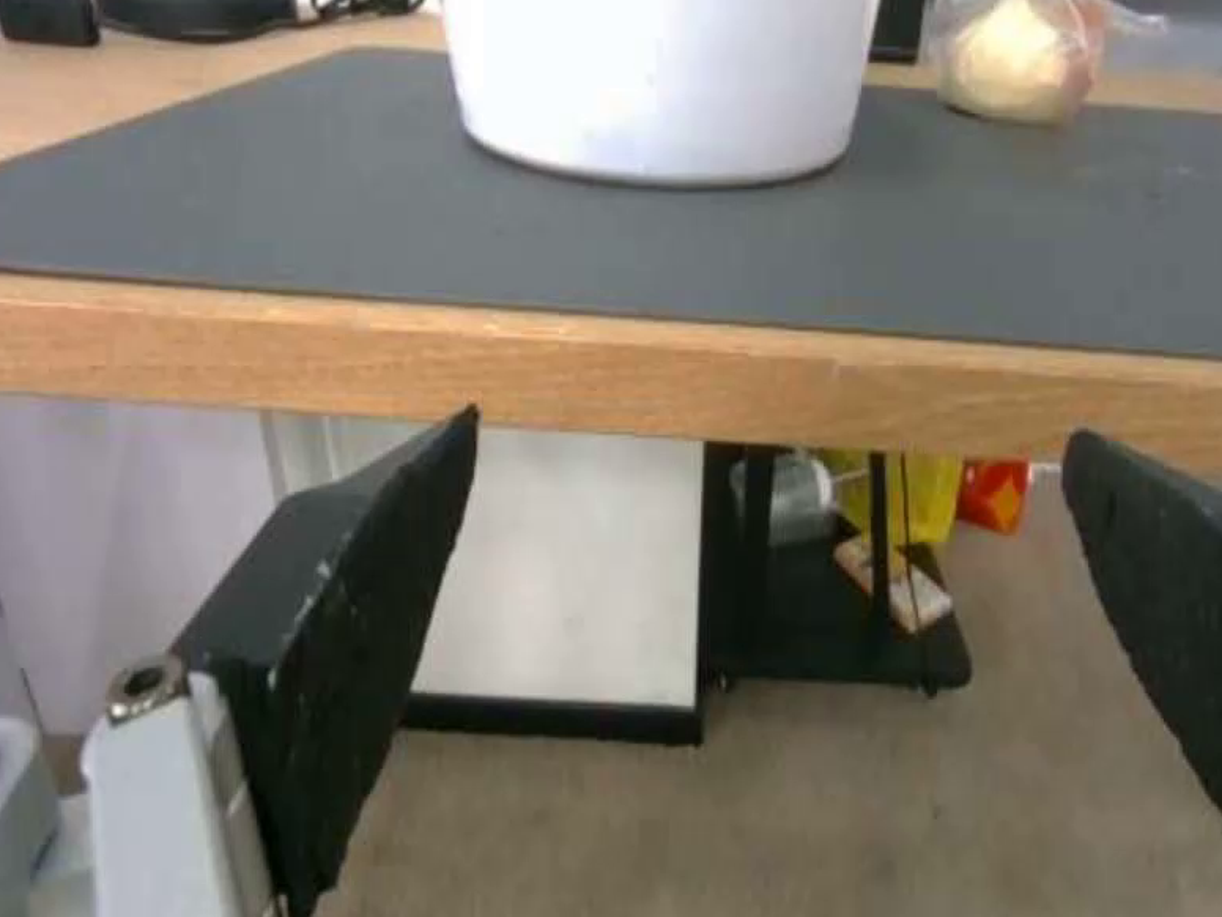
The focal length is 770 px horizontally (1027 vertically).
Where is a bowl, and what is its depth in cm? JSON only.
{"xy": [659, 30], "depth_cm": 28.6}
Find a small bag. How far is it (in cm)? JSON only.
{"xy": [1013, 51], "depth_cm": 46.4}
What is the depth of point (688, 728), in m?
1.162
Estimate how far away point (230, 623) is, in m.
0.083
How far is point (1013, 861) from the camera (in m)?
1.063
